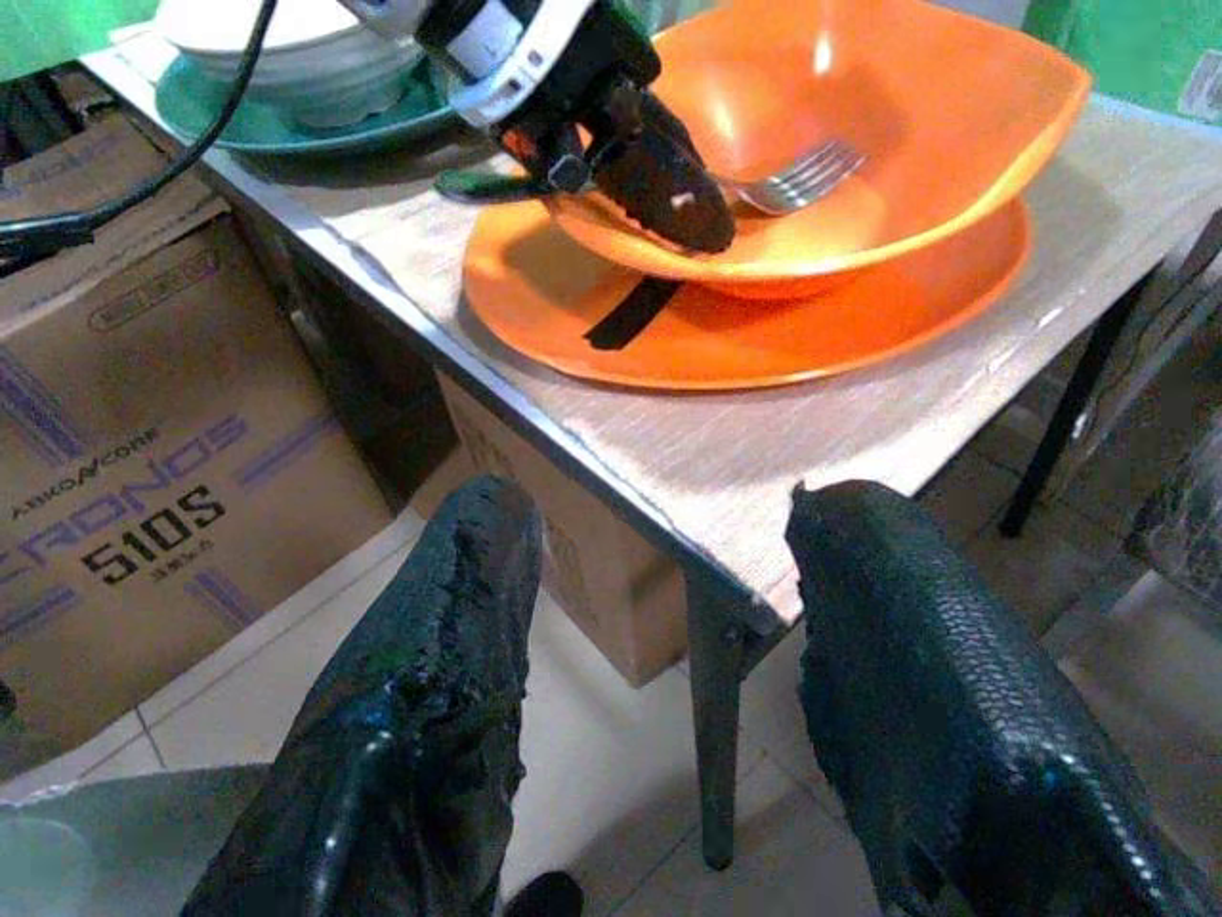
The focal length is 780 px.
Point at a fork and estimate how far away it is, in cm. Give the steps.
Pixel: (816, 172)
Edges: (741, 198), (865, 159)
Span in the image = √((865 − 741)² + (198 − 159)²) = 130 px
Physical span ≈ 5.4 cm
Depth = focal length × physical span ÷ span in the image = 780 × 5.4 ÷ 130 = 32.4 cm
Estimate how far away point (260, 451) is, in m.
0.859
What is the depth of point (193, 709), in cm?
93.7
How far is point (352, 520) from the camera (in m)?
1.019
